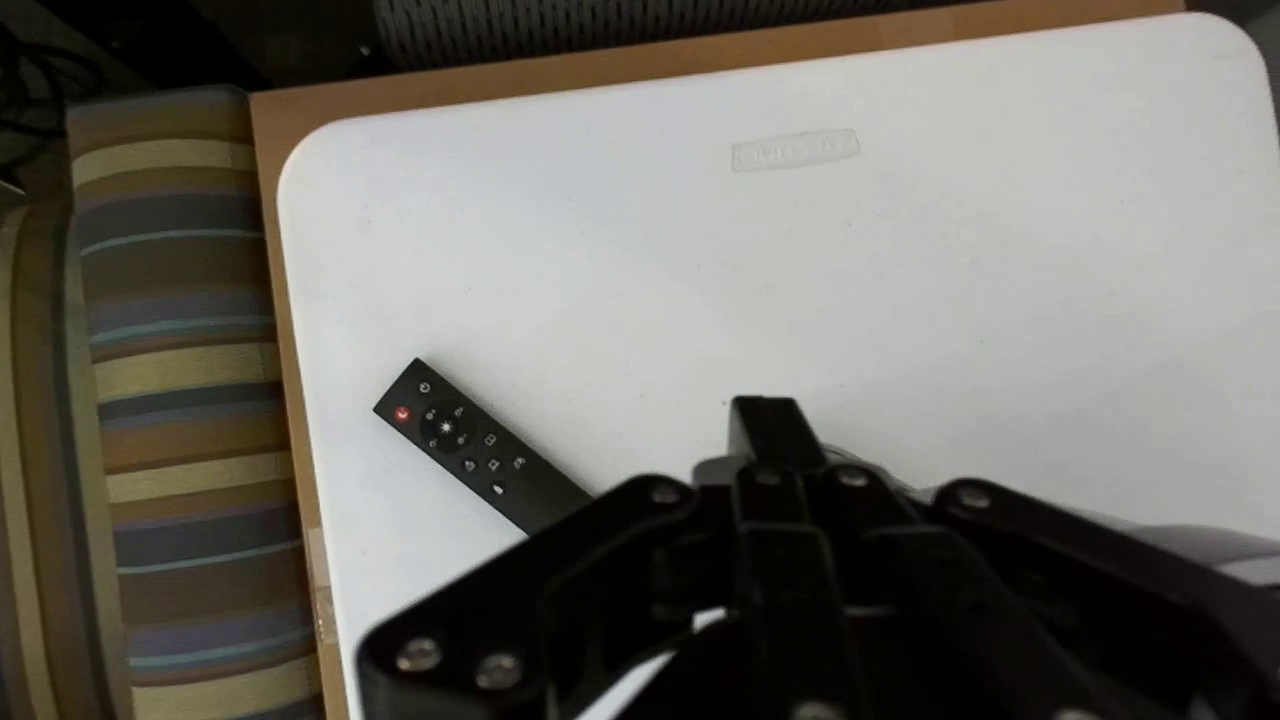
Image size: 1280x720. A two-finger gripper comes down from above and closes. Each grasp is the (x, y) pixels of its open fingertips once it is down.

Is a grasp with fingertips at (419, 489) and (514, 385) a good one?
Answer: Yes

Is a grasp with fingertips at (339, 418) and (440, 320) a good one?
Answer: No

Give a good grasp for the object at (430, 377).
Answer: [[445, 488], [513, 406]]

